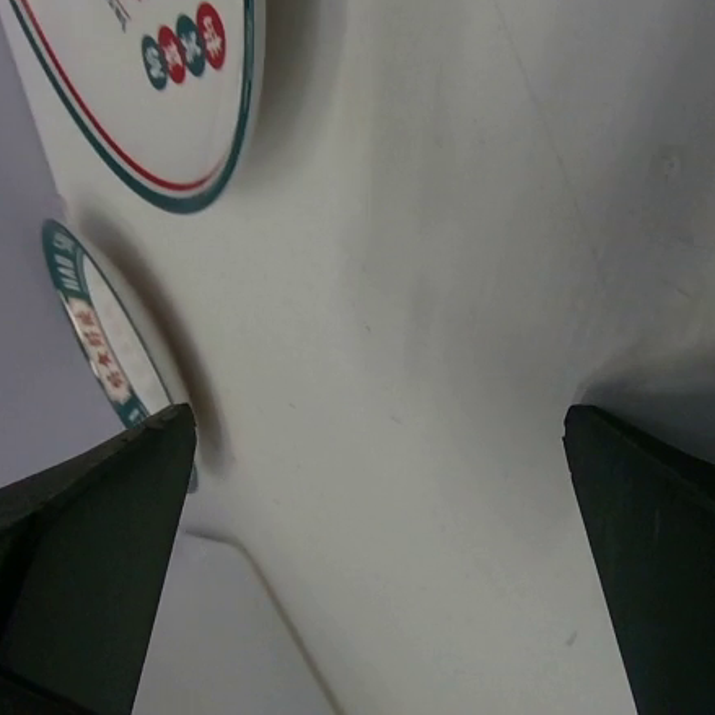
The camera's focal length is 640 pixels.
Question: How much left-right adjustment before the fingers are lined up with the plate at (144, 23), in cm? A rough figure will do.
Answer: 9 centimetres left

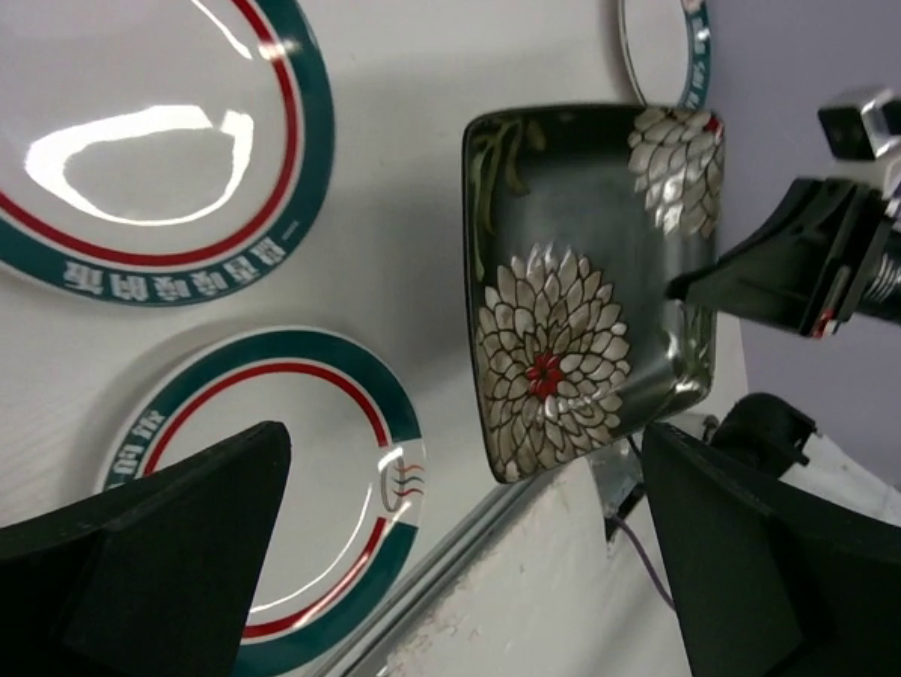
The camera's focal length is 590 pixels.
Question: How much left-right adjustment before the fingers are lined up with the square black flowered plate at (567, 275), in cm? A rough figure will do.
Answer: 5 centimetres right

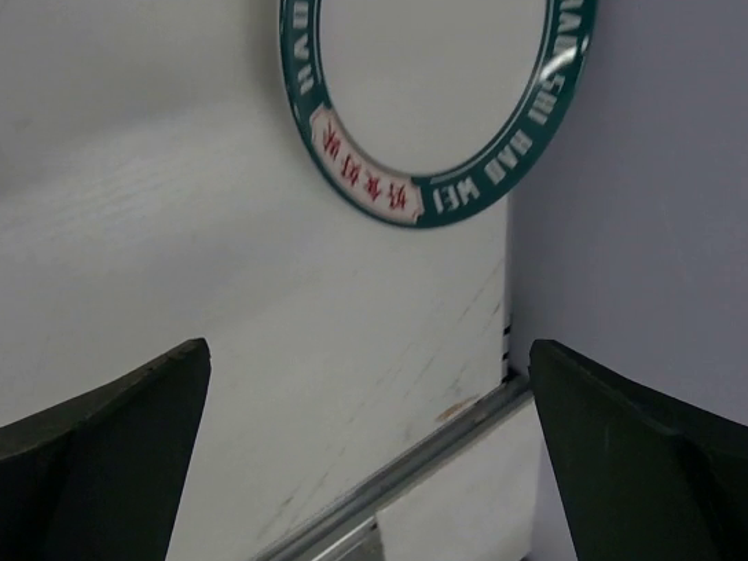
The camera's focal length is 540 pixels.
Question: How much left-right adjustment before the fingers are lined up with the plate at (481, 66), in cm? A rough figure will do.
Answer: 6 centimetres right

